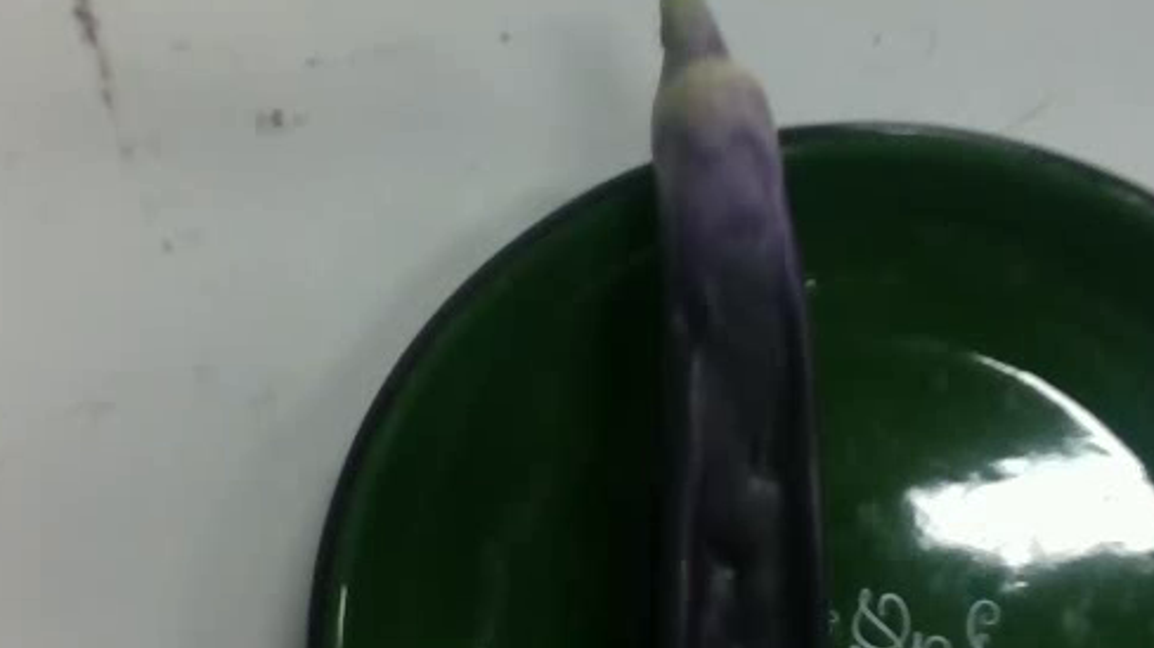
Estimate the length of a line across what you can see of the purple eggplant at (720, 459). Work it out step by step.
Actual span ~ 2.8 cm
Endpoints: (665, 459), (814, 459)
Span in the image = 814 - 665 = 149 px
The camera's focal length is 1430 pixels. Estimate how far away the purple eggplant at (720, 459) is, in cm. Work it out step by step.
Depth = focal length * actual span / span in the image = 1430 * 2.8 / 149 = 26.9 cm
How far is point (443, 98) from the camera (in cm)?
35.0
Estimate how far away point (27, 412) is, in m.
0.328
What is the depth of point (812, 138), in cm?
30.8
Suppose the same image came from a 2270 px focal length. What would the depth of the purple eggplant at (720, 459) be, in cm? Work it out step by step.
Depth = focal length * actual span / span in the image = 2270 * 2.8 / 149 = 42.7 cm
